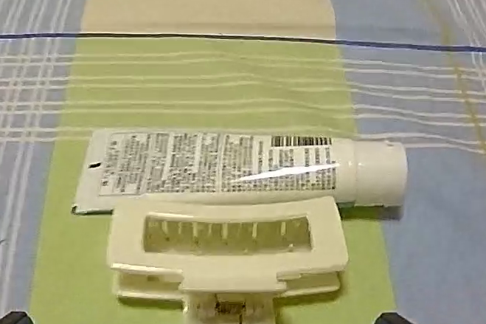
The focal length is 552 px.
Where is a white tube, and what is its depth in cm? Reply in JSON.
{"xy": [243, 173], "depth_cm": 22.8}
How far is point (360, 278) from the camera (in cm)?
22.3
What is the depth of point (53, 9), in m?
0.314
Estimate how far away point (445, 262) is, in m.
0.227
